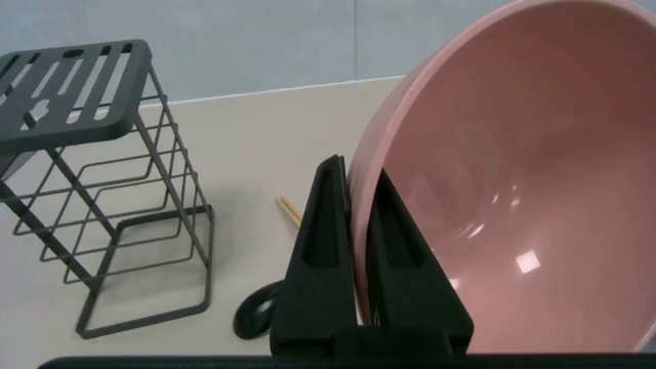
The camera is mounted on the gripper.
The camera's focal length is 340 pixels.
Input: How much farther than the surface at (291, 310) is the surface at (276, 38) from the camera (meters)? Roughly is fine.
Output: 0.64 m
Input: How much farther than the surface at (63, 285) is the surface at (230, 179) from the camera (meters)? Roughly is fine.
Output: 0.13 m
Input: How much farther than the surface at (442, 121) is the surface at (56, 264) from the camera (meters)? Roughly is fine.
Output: 0.25 m
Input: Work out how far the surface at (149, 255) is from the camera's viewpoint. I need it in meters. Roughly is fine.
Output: 0.39 m
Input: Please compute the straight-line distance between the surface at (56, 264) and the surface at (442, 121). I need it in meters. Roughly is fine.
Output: 0.45 m
